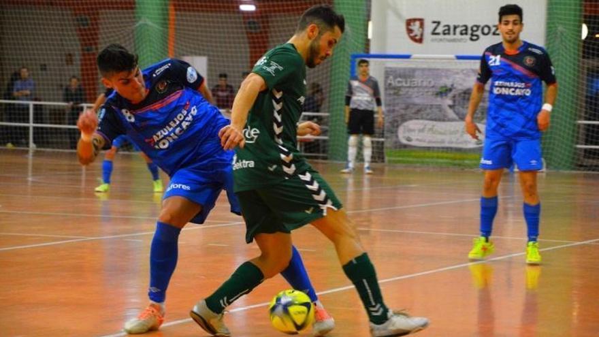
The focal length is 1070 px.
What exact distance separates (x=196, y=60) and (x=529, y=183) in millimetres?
19445

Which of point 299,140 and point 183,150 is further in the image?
point 299,140

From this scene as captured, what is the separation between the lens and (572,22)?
2356cm

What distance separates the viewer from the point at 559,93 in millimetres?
23797

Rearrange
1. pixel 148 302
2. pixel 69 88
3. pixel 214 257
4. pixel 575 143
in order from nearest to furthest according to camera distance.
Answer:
1. pixel 148 302
2. pixel 214 257
3. pixel 575 143
4. pixel 69 88

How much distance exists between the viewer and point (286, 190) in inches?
223

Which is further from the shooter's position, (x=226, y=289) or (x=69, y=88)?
(x=69, y=88)

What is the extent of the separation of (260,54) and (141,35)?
4885mm

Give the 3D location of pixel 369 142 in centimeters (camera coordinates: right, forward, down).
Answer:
(143, 2197, -53)

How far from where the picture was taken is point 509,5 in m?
9.30

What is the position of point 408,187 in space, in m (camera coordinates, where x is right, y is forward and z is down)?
(1.81, 17.89, 0.32)

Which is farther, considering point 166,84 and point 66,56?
point 66,56

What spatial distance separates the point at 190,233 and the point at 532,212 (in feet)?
11.6

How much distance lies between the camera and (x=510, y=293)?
7617 millimetres

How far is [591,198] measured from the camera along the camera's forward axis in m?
16.4

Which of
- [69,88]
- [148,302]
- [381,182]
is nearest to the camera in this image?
[148,302]

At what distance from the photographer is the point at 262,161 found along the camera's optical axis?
18.7ft

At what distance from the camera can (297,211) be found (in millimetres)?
5660

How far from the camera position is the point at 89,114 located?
6.24 m

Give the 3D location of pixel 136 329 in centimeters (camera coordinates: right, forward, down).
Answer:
(-91, 601, 90)

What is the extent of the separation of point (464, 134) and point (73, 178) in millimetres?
9084

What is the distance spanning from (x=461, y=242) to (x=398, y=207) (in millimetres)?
3559

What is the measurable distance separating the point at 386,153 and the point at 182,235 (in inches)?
552
